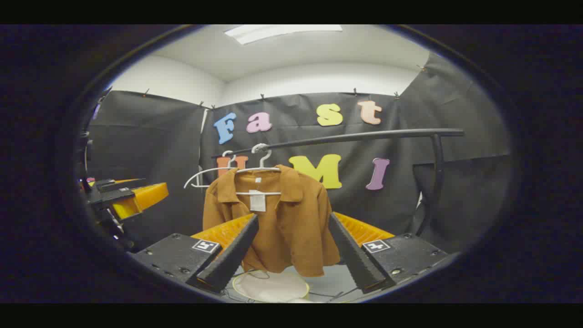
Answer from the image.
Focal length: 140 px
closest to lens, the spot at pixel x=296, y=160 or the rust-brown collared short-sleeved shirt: the rust-brown collared short-sleeved shirt
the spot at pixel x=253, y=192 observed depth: 44.4 centimeters
